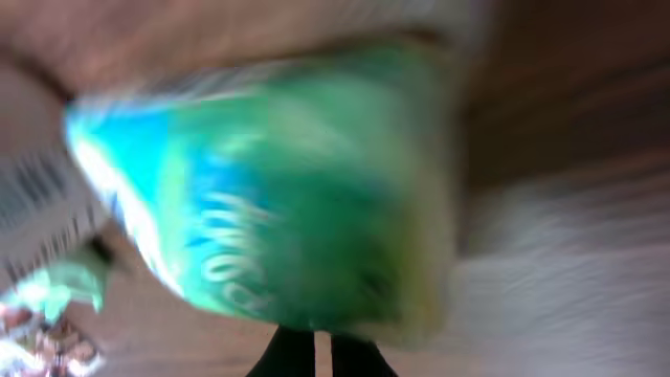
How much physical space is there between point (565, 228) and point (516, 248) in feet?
0.035

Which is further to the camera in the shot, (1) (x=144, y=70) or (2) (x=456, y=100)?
(1) (x=144, y=70)

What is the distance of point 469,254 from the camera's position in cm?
8.0

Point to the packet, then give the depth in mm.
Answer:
[283,179], 62 mm

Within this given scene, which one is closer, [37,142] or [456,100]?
[456,100]

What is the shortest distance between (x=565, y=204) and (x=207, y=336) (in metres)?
0.158

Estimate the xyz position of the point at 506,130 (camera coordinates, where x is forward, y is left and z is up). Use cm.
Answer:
(6.2, -3.2, 1.0)

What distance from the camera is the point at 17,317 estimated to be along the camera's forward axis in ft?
0.733

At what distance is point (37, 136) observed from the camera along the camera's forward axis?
0.086 m

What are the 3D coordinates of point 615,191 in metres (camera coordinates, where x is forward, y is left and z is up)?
(0.061, -0.051, -0.001)

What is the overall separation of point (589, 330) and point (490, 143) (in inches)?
2.12

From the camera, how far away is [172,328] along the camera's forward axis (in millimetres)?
174

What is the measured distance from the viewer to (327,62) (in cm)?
6.5

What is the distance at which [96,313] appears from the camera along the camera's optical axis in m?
0.206

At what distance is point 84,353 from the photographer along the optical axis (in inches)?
9.70

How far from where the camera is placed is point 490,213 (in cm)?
7.2
